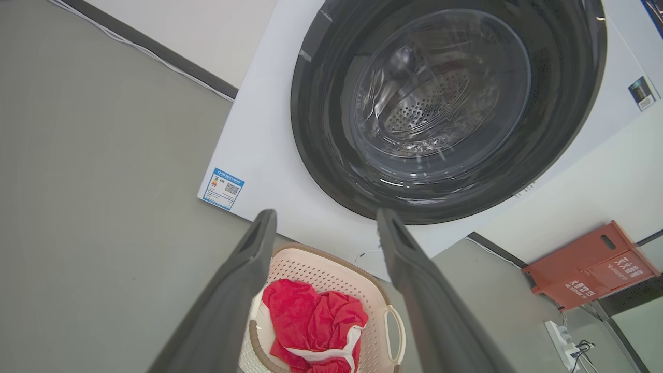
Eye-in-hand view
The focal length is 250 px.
I'd like the distance from the camera to the basket near (331,270). 57.8cm
Not the pixel distance, the real one: how far is the surface at (457,106) from the basket near (331,270)? 42.9cm
Let me know the depth of the surface at (352,33). 36.8cm
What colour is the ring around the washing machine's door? The ring around the door is black.
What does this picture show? A gripper points toward a laundry basket holding some cloth, in front of a front-loading washing machine on a grey floor.
